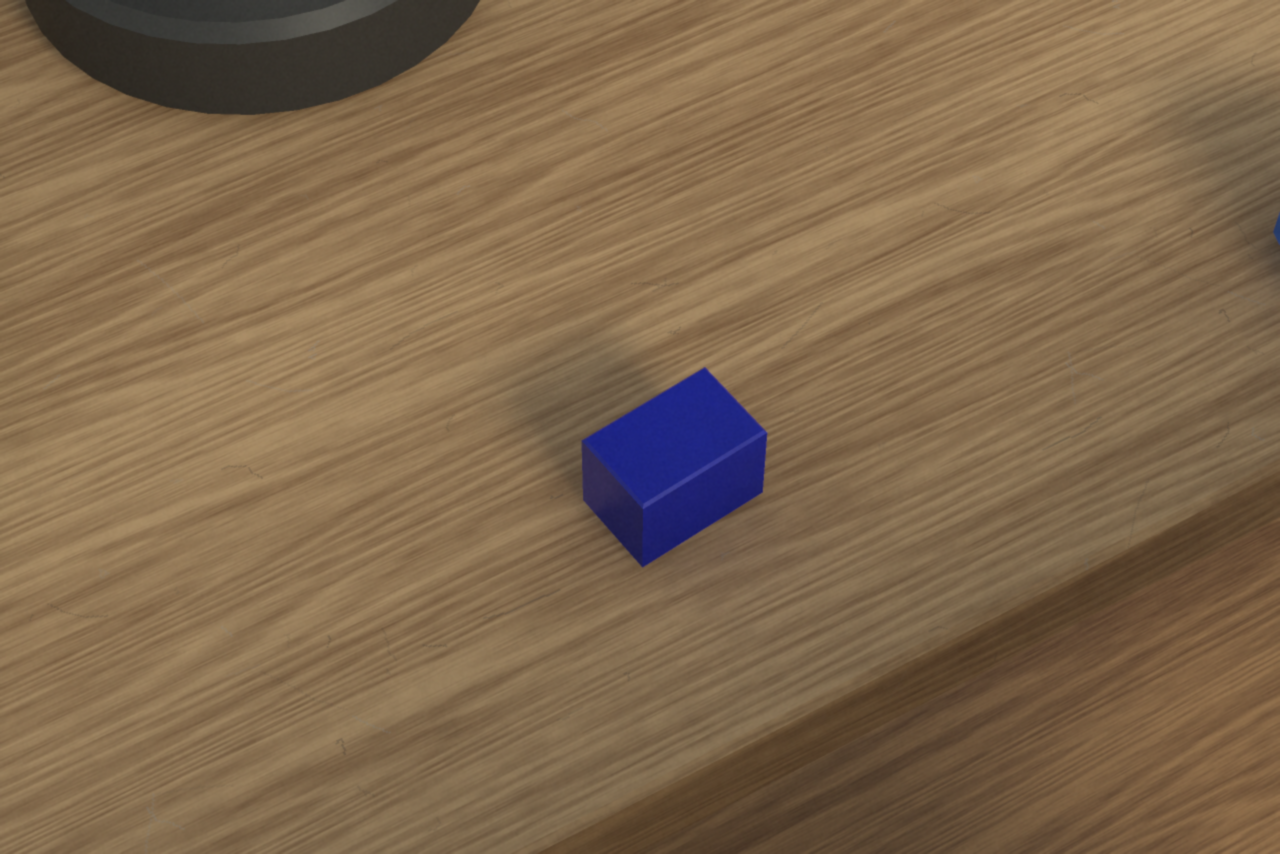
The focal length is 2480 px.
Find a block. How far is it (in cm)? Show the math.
Position in the image: (673, 466)
Opposite edges: (596, 513), (751, 416)
Apparent size = sqrt((751 - 596)^2 + (513 - 416)^2) = 183 px
Physical size: about 4.4 cm
Distance from the camera = focal length * physical size / apparent size = 2480 * 4.4 / 183 = 59.6 cm
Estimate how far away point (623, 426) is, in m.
0.585
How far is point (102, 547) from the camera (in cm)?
59.6
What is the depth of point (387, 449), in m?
0.613
